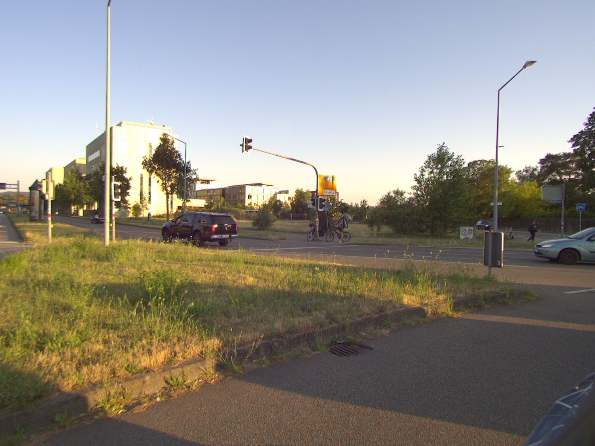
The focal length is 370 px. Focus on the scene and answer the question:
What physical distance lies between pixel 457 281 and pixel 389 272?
1.60 m

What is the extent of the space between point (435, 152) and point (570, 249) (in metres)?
18.7

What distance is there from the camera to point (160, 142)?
4411 centimetres

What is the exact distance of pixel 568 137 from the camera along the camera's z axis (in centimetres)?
6045

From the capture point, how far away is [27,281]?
654 centimetres

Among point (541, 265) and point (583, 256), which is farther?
point (583, 256)

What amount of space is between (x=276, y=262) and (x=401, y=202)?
2402 centimetres

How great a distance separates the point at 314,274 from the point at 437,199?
88.8ft

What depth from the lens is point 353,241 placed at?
2461 cm

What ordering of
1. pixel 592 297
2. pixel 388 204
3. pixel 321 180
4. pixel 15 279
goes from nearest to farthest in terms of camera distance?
1. pixel 15 279
2. pixel 592 297
3. pixel 321 180
4. pixel 388 204

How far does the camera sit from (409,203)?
3150 centimetres

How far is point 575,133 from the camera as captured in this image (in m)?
60.3

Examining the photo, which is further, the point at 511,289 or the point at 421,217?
the point at 421,217

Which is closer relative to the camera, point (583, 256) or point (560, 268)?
point (560, 268)

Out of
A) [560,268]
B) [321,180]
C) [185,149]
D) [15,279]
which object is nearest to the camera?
[15,279]

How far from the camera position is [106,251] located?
10921 millimetres

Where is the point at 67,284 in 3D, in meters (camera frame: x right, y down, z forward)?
(-4.04, 1.04, 6.23)

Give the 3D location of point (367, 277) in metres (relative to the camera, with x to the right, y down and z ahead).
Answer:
(1.48, 1.11, 8.00)

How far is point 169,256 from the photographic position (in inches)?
425

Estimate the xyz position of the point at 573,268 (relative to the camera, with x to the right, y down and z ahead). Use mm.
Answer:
(8804, 1390, 12503)

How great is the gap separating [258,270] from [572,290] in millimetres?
6805

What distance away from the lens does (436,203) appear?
31968 millimetres

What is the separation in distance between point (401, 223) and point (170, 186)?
1019 inches
